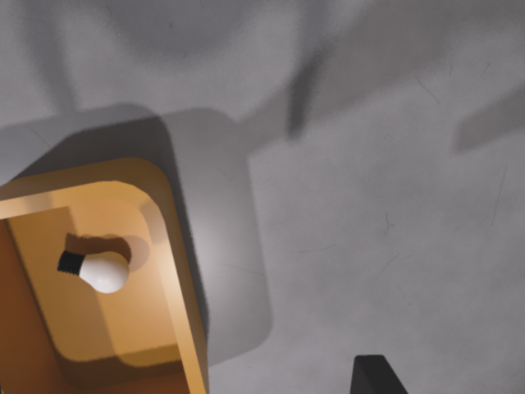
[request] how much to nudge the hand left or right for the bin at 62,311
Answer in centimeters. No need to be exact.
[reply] 8 centimeters left
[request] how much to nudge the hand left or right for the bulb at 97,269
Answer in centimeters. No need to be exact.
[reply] 5 centimeters left
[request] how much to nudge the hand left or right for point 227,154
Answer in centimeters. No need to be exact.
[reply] 2 centimeters right
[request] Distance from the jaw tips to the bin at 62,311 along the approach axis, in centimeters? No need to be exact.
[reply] around 10 centimeters
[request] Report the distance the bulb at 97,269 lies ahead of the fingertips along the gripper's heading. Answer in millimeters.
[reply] around 85 millimeters
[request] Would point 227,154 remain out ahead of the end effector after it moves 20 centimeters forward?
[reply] no
